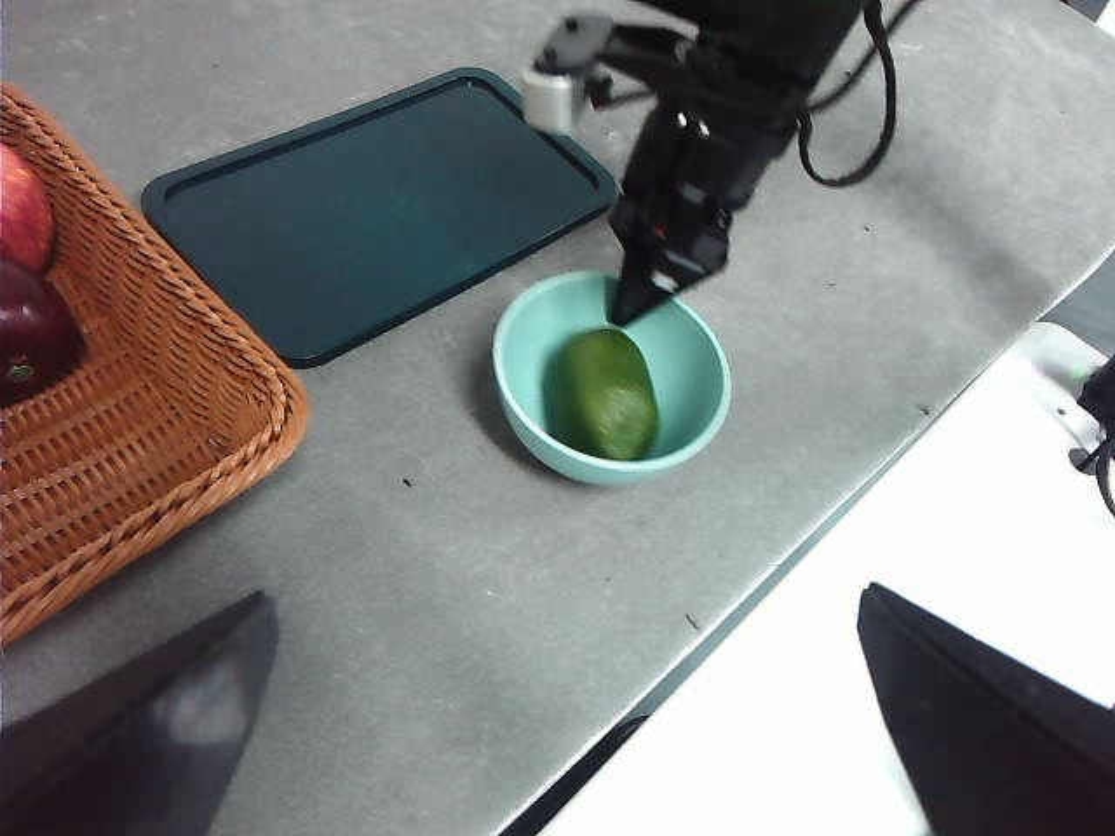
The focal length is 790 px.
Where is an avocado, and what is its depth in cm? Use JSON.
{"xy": [612, 392], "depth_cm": 39.8}
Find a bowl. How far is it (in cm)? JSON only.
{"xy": [696, 359], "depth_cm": 43.1}
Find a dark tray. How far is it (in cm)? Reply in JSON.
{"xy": [377, 199], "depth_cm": 50.7}
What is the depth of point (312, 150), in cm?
52.0
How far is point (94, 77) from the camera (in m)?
0.53
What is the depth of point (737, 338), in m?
0.50
